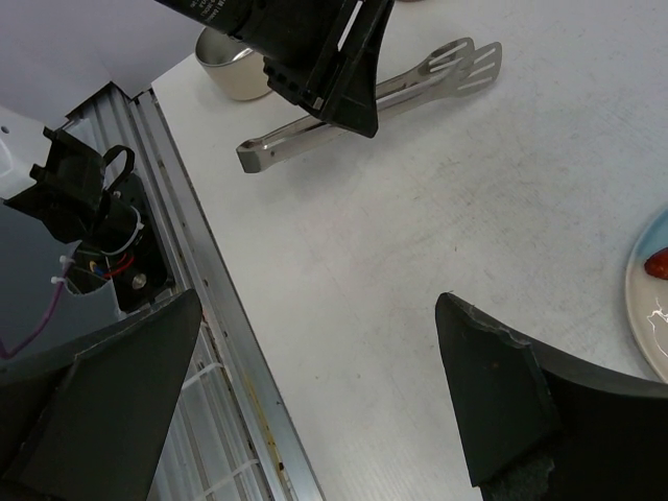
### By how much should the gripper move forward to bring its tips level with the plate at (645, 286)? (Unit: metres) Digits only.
0.093

